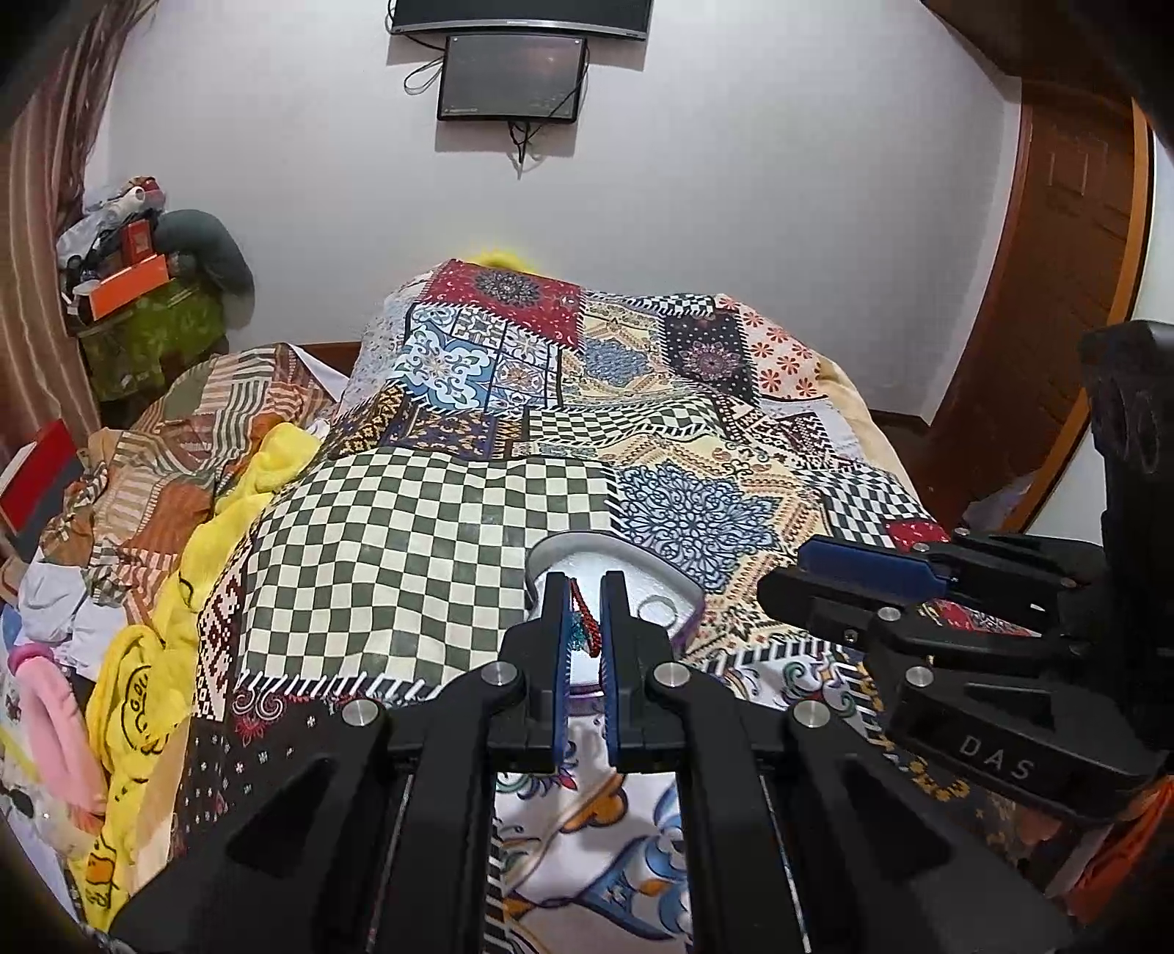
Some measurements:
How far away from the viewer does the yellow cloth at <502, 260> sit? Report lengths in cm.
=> 126.5cm
